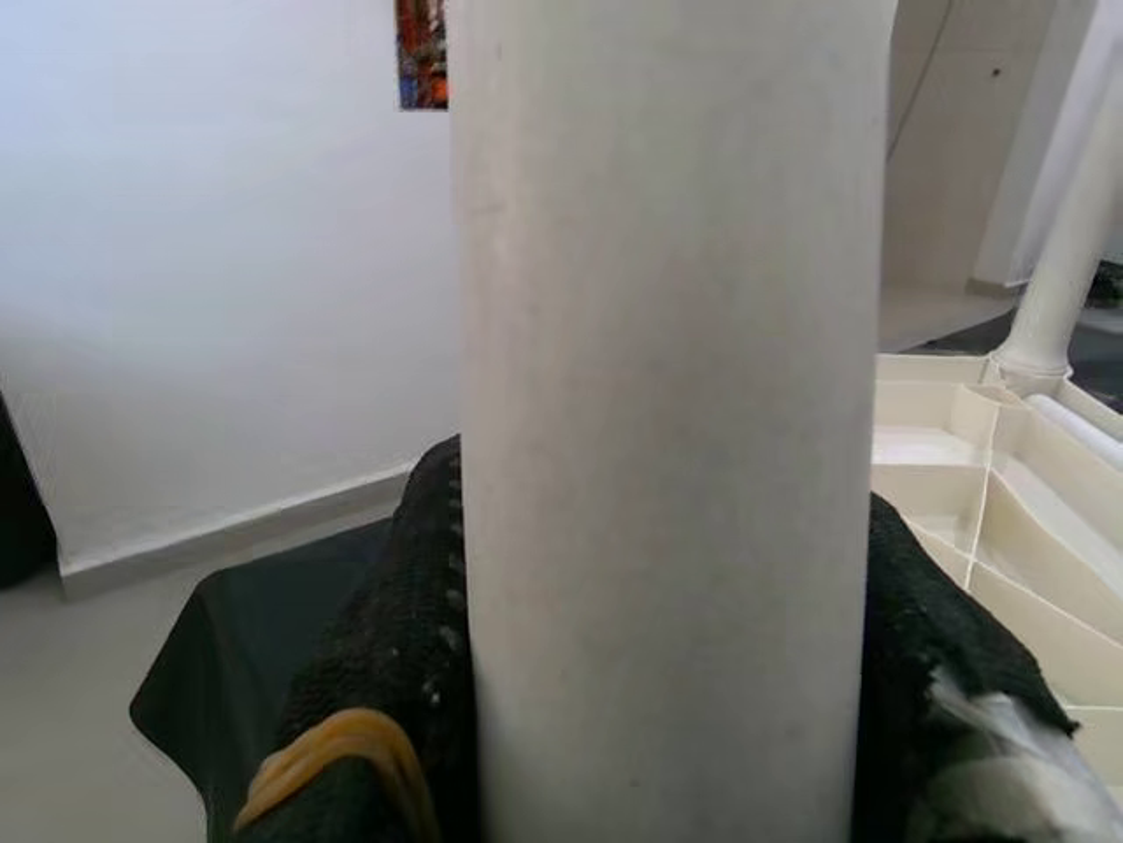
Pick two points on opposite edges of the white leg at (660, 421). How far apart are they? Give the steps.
Actual span ≈ 3.4 cm
Opposite edges: (465, 421), (871, 421)
Apparent span = 871 − 465 = 406 px
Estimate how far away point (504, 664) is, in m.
0.058
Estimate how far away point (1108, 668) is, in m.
0.280
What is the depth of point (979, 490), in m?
0.402
